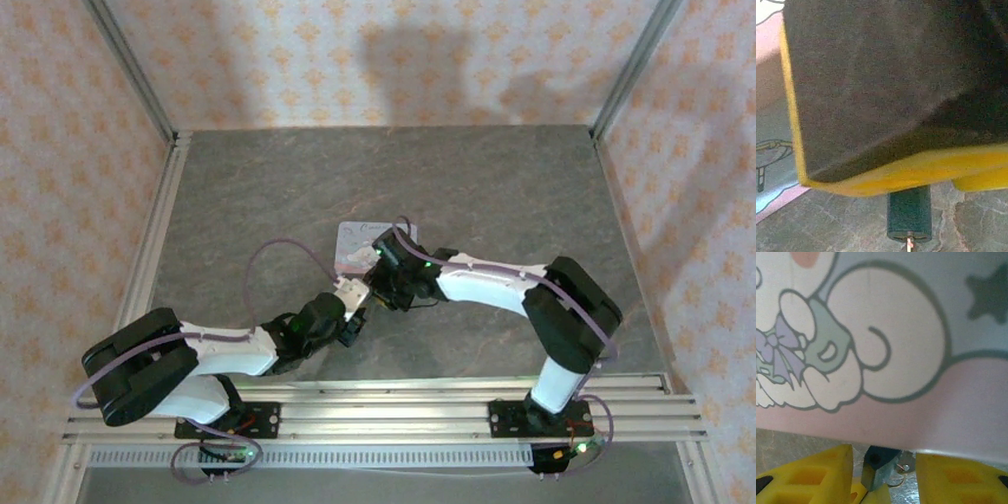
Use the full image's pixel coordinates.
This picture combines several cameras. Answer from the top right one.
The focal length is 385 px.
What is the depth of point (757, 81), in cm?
8.8
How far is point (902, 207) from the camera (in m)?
0.094
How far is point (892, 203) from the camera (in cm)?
9.6
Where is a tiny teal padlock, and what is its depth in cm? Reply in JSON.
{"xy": [909, 215], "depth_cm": 9.2}
